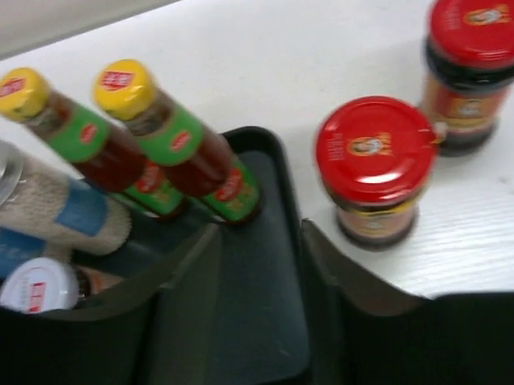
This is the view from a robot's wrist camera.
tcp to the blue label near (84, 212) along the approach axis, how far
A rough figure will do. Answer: I'd say 11 cm.
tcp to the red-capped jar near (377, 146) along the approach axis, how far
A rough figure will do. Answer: I'd say 6 cm.
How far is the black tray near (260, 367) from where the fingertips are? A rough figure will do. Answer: 20 cm.
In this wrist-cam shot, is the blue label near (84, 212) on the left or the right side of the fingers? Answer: Easy: left.
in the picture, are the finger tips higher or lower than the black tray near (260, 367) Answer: In the picture, the finger tips appear higher than the black tray near (260, 367).
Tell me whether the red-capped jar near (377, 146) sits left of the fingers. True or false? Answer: false
